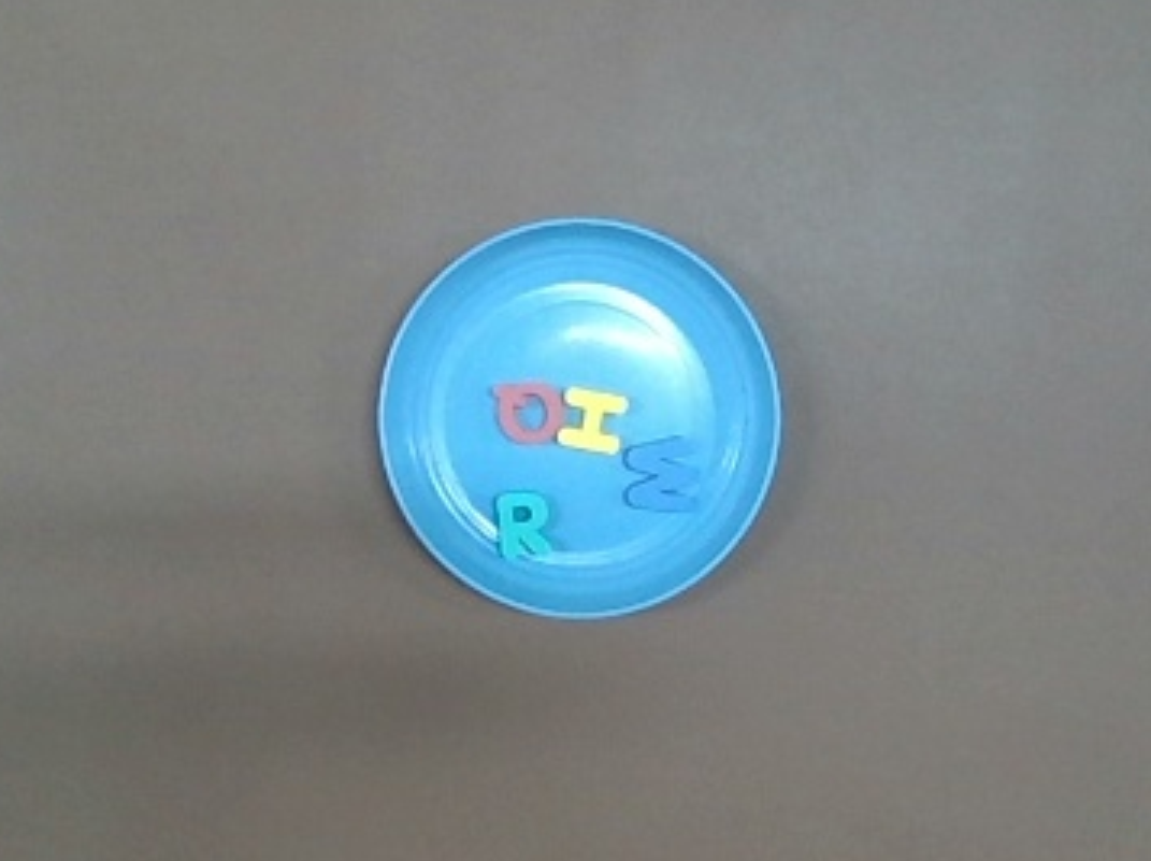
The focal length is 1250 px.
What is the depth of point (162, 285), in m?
0.64
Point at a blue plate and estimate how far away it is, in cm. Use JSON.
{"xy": [714, 330], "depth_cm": 62.3}
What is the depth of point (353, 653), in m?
0.66
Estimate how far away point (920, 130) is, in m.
0.62
